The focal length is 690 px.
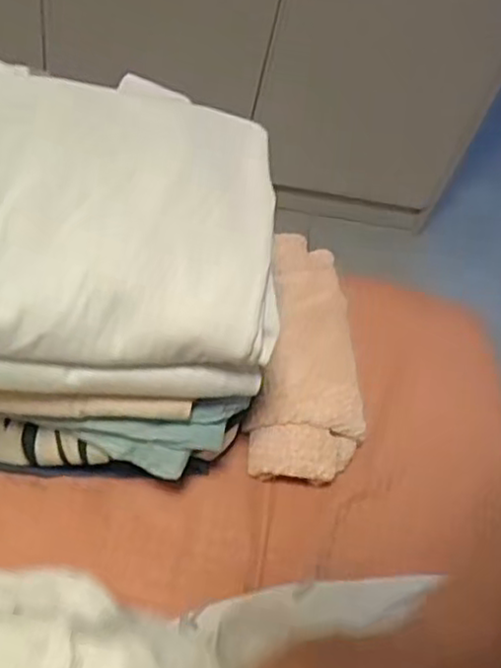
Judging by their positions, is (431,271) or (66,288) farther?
(431,271)

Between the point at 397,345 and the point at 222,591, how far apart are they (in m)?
0.337

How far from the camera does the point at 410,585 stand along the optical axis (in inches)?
23.19

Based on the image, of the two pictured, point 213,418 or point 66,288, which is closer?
point 66,288

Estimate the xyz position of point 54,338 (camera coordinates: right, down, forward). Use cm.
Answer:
(-12.3, 0.3, 42.4)

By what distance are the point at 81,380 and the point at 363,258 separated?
1351mm

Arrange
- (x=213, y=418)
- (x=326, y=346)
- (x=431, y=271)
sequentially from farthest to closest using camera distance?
1. (x=431, y=271)
2. (x=326, y=346)
3. (x=213, y=418)

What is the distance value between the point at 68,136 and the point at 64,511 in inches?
11.89

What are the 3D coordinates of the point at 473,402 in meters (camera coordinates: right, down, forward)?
(0.246, 0.073, 0.785)

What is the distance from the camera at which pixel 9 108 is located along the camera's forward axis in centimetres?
45.3

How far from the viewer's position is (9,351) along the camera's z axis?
1.400ft

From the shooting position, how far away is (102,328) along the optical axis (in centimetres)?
43.7

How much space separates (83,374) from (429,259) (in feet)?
4.587

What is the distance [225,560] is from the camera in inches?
22.72

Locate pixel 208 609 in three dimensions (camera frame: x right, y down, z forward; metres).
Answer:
(-0.033, 0.207, 0.538)

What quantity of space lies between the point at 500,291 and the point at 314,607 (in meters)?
1.377

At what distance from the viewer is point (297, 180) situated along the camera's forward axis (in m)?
1.526

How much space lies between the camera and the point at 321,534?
1.989ft

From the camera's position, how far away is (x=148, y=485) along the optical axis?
597 mm

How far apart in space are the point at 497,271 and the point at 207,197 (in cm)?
143.5

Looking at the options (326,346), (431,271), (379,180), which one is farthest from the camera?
(431,271)

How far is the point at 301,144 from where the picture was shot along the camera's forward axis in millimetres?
1404
